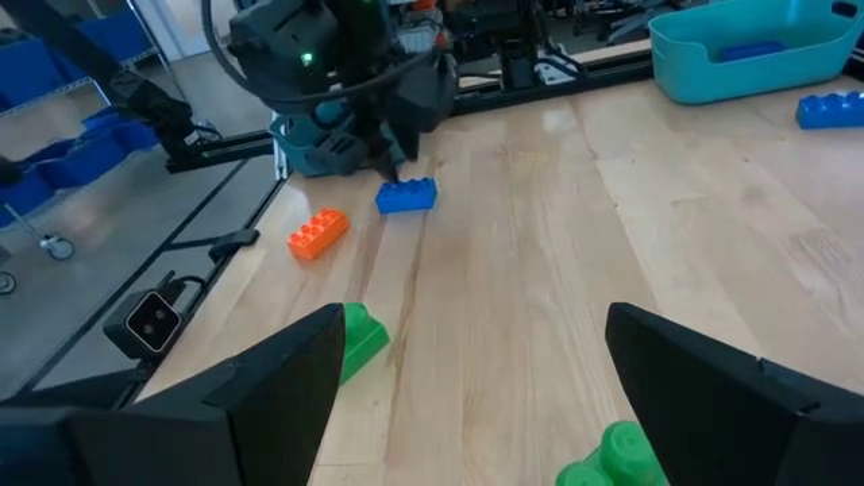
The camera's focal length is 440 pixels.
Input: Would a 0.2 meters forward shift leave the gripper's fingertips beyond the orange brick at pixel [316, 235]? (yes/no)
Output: no
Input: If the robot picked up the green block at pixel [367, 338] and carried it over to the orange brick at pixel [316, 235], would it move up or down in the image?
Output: up
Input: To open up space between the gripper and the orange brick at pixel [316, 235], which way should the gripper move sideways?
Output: right
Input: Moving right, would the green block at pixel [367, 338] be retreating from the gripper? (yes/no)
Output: no
